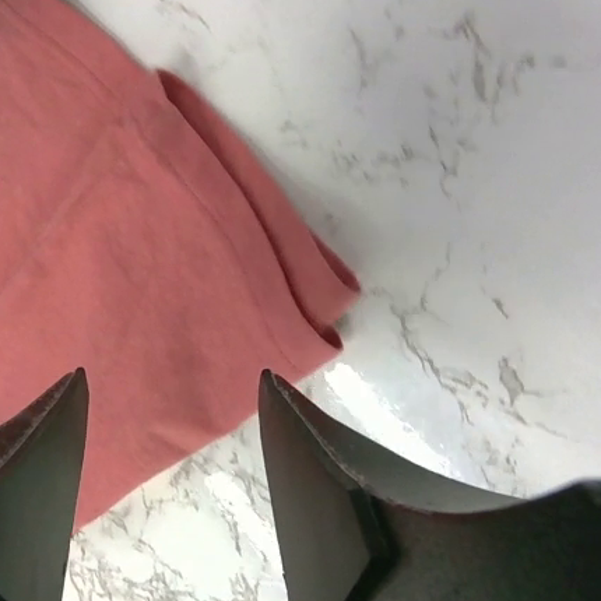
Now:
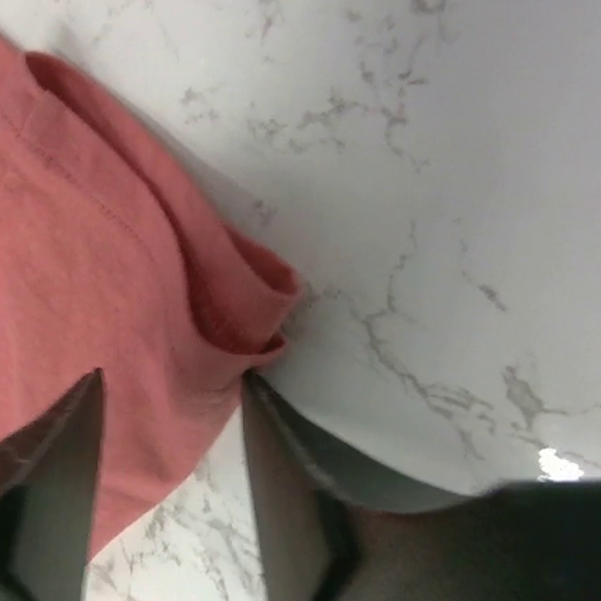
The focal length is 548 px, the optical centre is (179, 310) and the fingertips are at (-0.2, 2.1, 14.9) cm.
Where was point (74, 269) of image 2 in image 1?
[159, 249]
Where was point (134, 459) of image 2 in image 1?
[183, 413]
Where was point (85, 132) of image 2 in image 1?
[197, 140]
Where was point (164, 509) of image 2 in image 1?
[192, 460]
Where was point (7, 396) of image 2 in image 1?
[67, 351]
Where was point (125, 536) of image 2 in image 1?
[149, 484]
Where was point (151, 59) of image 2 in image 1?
[259, 92]
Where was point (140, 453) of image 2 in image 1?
[190, 408]
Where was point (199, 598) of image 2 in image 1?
[210, 540]
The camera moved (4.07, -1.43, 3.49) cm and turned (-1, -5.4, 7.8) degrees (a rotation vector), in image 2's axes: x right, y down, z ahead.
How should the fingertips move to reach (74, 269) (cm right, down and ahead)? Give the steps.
Match in image 1: (159, 249)
Lens distortion: small
Without the rotation = (159, 249) rotated by (1, 5.4, -7.8) degrees = (202, 239)
Shift in x = 202 - 74 = 128 px
Pixels from centre = 202 - 179 = 23 px
Depth = (focal length * move right - pixels from centre * move ahead) / shift = (548 * 4.07 - 23 * 3.49) / 128 = (2230.36 - 80.27) / 128 = 2150.09 / 128 = 16.8 cm
Right of the camera = (x - centre x) * depth / focal length = (74 - 179) * 16.8 / 548 = -3.2 cm
Down from the camera = (y - centre y) * depth / focal length = (269 - 310) * 16.8 / 548 = -1.3 cm
Offset = (right, down, depth) - fingertips = (-3.2, -1.3, 16.8) - (-0.2, 2.1, 14.9) = (-3.0, -3.4, 1.9) cm
Would the fingertips close on that exact spot? no
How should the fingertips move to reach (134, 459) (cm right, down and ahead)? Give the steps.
Match in image 1: (183, 413)
Lens distortion: small
Without the rotation = (183, 413) rotated by (1, 5.4, -7.8) degrees = (248, 399)
Shift in x = 248 - 134 = 114 px
Pixels from centre = 248 - 179 = 69 px
Depth = (focal length * move right - pixels from centre * move ahead) / shift = (548 * 4.07 - 69 * 3.49) / 114 = (2230.36 - 240.81) / 114 = 1989.55 / 114 = 17.5 cm
Right of the camera = (x - centre x) * depth / focal length = (134 - 179) * 17.5 / 548 = -1.4 cm
Down from the camera = (y - centre y) * depth / focal length = (459 - 310) * 17.5 / 548 = 4.8 cm
Offset = (right, down, depth) - fingertips = (-1.4, 4.8, 17.5) - (-0.2, 2.1, 14.9) = (-1.2, 2.7, 2.6) cm
Would the fingertips close on that exact spot? no
